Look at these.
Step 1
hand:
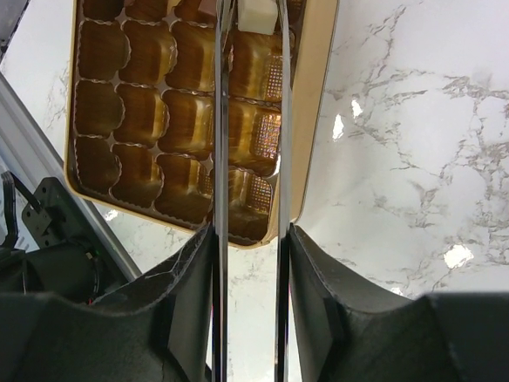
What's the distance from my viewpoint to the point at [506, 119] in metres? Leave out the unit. 0.193
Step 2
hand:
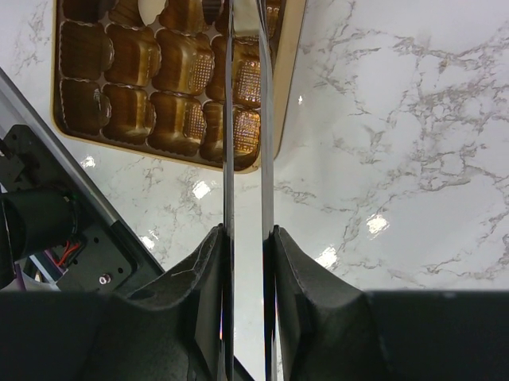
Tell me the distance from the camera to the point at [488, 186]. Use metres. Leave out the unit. 0.224
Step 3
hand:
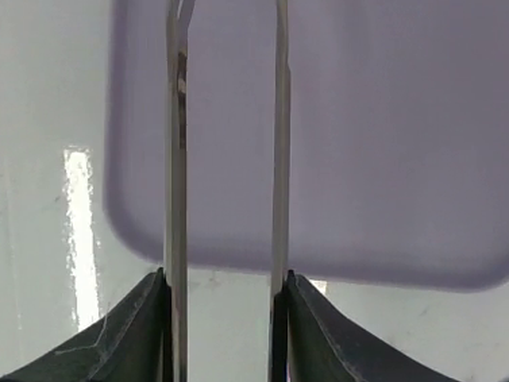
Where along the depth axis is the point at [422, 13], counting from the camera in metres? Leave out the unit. 0.262
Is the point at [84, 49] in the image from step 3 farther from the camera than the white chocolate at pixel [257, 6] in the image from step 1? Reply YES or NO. YES
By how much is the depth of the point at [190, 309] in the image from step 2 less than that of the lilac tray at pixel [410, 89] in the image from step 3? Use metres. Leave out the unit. 0.206
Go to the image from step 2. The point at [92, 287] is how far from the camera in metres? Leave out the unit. 0.329
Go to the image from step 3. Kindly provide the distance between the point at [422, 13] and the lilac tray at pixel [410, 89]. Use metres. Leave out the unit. 0.037
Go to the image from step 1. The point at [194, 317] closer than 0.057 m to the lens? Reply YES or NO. NO
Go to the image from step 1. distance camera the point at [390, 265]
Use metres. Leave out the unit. 0.228
